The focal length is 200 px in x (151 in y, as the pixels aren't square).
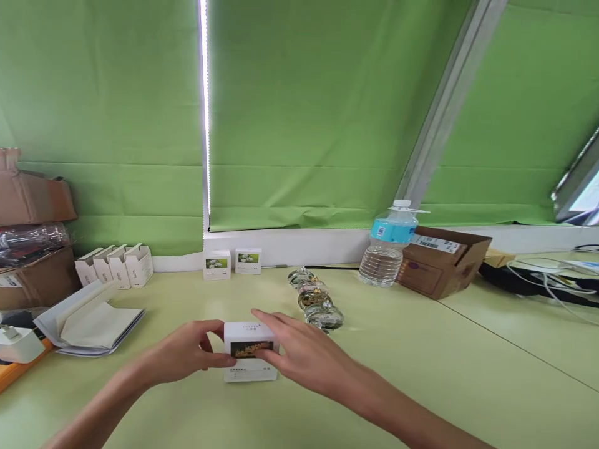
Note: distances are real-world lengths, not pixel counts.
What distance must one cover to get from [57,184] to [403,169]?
105.2cm

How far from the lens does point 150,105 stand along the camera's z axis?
37.4cm

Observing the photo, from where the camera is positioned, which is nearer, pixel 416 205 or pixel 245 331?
pixel 245 331

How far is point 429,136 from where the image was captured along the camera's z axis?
741 mm

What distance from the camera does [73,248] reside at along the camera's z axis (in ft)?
1.227

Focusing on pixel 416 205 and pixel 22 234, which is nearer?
pixel 22 234

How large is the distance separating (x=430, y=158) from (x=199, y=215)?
0.772m

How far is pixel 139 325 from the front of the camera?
330mm

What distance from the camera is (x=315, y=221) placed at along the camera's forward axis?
30.78 inches

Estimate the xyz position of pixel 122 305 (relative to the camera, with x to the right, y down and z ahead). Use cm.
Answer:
(-40.5, 25.5, 36.0)

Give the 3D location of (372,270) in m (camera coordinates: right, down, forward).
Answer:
(0.192, 0.174, 0.660)

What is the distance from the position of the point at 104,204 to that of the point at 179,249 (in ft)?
0.901

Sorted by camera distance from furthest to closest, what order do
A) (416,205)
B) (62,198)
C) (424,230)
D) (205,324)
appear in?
(416,205) > (424,230) > (62,198) > (205,324)

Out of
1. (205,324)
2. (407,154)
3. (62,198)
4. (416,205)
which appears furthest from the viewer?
(416,205)

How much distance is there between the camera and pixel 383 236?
59.1cm

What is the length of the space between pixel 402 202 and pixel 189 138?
0.573 metres

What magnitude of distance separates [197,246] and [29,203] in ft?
1.344

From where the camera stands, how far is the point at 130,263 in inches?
15.67

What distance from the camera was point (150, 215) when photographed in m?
0.460

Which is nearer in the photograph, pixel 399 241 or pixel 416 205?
pixel 399 241

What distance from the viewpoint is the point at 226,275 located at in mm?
539

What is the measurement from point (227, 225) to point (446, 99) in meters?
0.785

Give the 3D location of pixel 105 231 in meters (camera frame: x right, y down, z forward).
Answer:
(-0.543, 0.029, 0.419)
